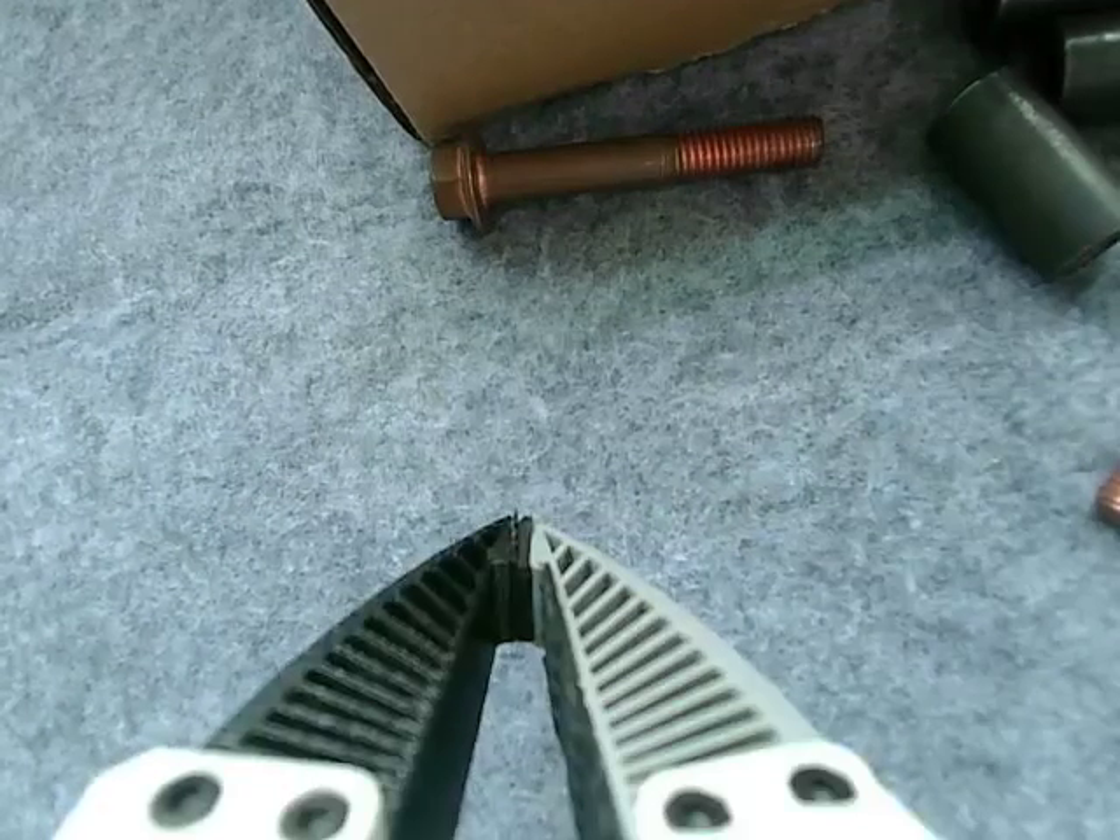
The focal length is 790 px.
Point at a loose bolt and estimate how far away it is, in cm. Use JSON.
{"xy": [615, 163], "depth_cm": 14.3}
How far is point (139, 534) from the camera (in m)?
0.152
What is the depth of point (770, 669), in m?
0.128
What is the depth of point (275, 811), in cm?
6.8
